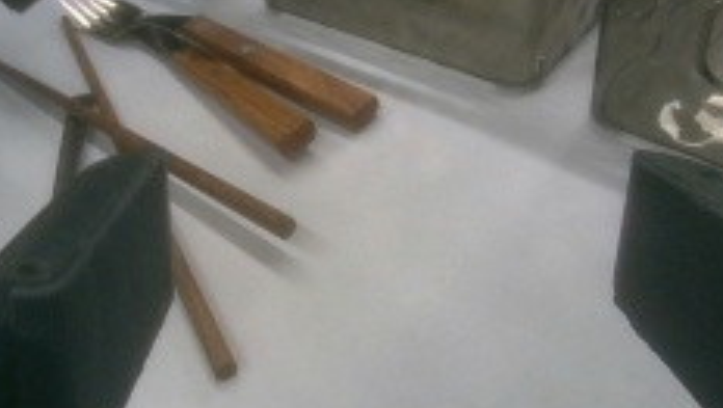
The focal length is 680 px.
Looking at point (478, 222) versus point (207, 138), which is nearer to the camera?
point (478, 222)

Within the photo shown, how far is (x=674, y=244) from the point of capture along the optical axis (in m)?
0.090

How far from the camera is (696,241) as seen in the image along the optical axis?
85 mm

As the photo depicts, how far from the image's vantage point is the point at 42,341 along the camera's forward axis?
63 mm

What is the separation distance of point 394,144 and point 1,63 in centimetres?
20.8

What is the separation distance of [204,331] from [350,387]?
45mm

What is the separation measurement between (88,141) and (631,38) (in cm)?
20.7

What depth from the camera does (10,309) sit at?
0.063 m

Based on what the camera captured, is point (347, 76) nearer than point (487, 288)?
No

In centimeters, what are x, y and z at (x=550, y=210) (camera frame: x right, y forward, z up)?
(5.9, 21.8, -0.2)

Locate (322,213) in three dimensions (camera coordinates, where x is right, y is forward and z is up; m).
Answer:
(-0.013, 0.229, -0.003)

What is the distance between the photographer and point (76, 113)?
278 mm

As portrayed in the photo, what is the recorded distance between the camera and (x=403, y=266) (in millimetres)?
209

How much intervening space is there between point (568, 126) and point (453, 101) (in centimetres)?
4.4

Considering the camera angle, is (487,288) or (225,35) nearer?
(487,288)

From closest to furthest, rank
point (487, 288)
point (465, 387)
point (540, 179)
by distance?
point (465, 387)
point (487, 288)
point (540, 179)

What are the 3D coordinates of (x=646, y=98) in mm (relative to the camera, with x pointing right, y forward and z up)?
(92, 220, 34)

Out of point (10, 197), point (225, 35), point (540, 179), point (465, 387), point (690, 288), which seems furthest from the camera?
point (225, 35)

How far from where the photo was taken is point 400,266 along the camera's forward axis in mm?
210

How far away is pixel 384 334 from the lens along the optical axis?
193 mm

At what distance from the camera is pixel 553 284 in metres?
0.198

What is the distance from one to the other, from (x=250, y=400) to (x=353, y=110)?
112mm
